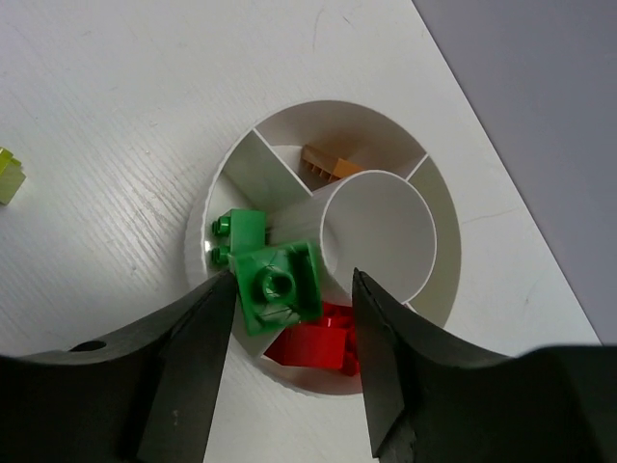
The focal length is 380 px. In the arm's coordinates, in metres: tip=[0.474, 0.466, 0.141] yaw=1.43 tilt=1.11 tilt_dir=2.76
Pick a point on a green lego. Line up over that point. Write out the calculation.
Green lego: at (275, 280)
Going straight down, the gripper lands at: (292, 279)
Offset right in the image ≈ -0.013 m
Offset up in the image ≈ -0.002 m
Image right, in the arm's axes = (cos(yaw), sin(yaw)) = (cos(1.43), sin(1.43)) = (0.140, 0.990)
Image up, in the arm's axes = (-sin(yaw), cos(yaw)) = (-0.990, 0.140)
Move = offset right × image right + offset up × image up = -0.013 × (0.140, 0.990) + (-0.002) × (-0.990, 0.140) = (0.000, -0.013) m
Target = tip + move = (0.474, 0.466) + (0.000, -0.013) = (0.474, 0.453) m
Distance to move = √(0.000² + (-0.013)²) = 0.013 m
Lined up already (within 0.02 m)? 0.013 < 0.02, so yes
